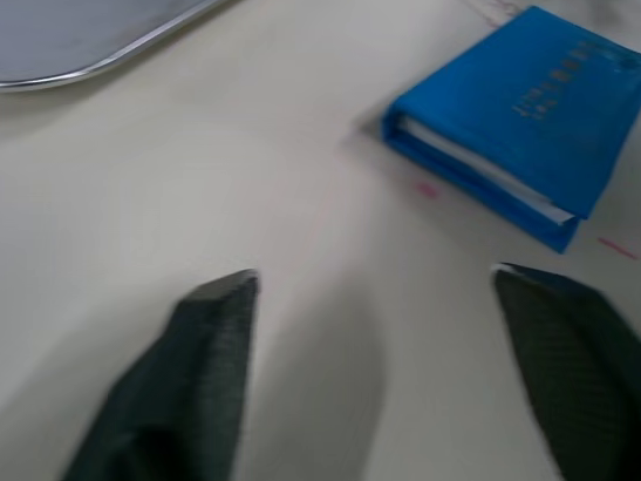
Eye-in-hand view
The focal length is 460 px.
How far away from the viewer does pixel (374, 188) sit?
17.5 centimeters.

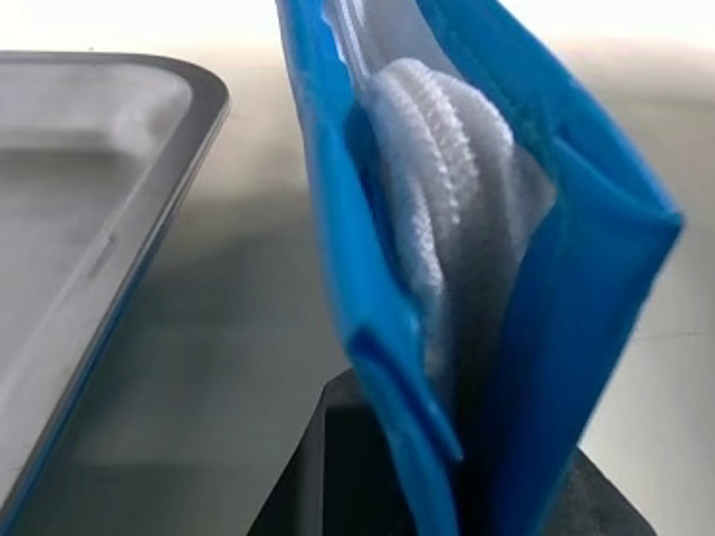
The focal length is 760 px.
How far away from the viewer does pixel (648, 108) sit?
28.6 centimeters.

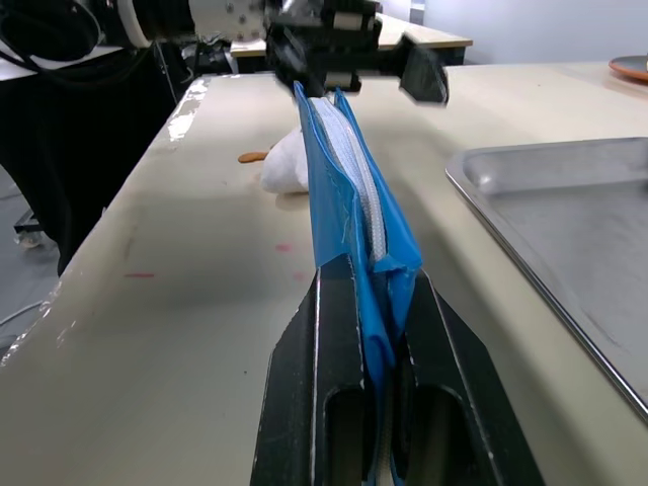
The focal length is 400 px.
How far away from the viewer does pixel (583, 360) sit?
16.8 centimeters.

